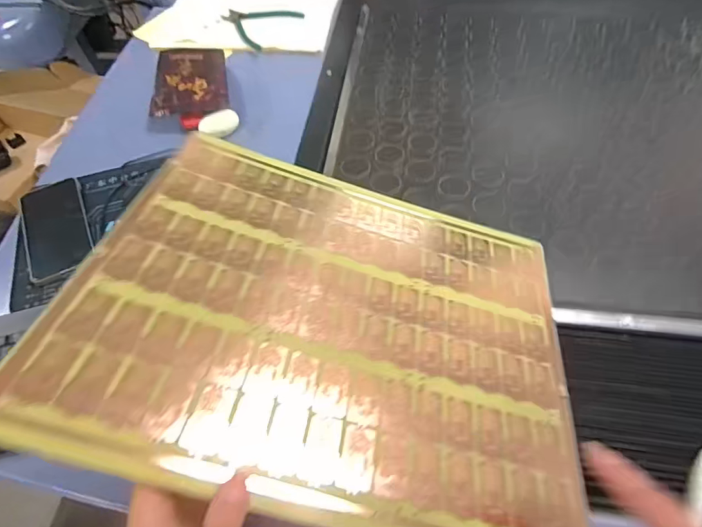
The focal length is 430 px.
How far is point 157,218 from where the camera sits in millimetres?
376

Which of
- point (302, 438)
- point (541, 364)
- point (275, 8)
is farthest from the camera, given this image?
point (275, 8)

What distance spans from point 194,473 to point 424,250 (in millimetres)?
298

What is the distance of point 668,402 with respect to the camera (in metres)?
0.41

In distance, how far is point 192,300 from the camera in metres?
0.34

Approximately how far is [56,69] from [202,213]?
119.9 centimetres

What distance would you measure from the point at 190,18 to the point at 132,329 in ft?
2.42

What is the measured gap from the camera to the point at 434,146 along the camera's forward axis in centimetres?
61.5

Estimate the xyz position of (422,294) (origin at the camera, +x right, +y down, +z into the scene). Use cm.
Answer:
(6.8, 3.1, 41.1)

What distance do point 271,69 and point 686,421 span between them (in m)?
0.75

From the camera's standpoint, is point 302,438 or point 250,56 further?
point 250,56

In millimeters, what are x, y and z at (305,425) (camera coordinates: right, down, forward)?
(-32, 115, 295)

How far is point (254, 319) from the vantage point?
34.0cm

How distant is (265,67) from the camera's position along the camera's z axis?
29.50 inches

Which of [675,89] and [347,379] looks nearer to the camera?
[347,379]

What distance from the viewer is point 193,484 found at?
0.25 metres

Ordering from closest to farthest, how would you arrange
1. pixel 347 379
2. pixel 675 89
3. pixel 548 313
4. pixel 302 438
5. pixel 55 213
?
pixel 302 438
pixel 347 379
pixel 548 313
pixel 55 213
pixel 675 89

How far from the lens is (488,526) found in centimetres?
28.2

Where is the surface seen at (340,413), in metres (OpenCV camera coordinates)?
(-0.008, 0.111, 0.307)

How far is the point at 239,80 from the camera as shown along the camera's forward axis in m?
0.73

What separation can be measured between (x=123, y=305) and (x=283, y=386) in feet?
0.43

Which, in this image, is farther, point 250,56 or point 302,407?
point 250,56

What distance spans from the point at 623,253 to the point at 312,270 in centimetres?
36.9
